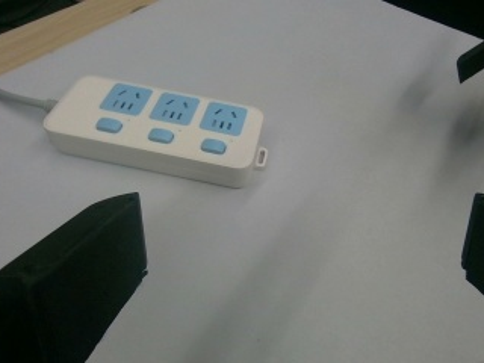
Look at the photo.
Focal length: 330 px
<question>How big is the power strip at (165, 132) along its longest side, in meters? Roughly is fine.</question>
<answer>around 0.18m</answer>
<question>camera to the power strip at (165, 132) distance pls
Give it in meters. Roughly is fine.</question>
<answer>around 0.26m</answer>
